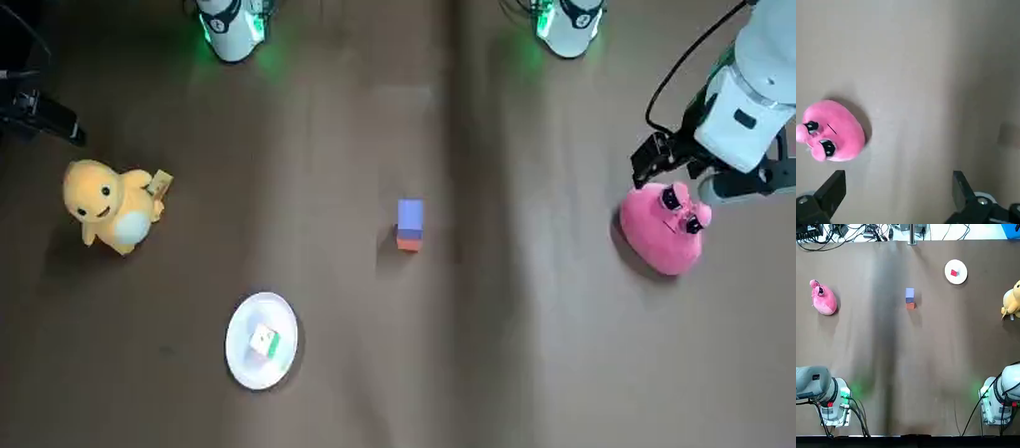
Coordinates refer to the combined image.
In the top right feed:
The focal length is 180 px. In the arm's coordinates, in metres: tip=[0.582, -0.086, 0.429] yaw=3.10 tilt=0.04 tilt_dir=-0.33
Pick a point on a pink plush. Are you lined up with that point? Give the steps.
Pink plush: pixel (830, 136)
Going straight down, the gripper lands at: (914, 114)
Offset right in the image ≈ -0.210 m
Offset up in the image ≈ -0.041 m
Image right, in the arm's axes = (cos(yaw), sin(yaw)) = (cos(3.10), sin(3.10)) = (-0.999, 0.042)
Image up, in the arm's axes = (-sin(yaw), cos(yaw)) = (-0.042, -0.999)
Move = offset right · image right + offset up · image up = -0.210 · (-0.999, 0.042) + (-0.041) · (-0.042, -0.999) = (0.212, 0.032) m
Target = tip + move = (0.582, -0.086) + (0.212, 0.032) = (0.794, -0.054) m
Length of the move = √(0.212² + 0.032²) = 0.214 m
Lined up (within 0.02 m)? 0.214 ≥ 0.02, so no
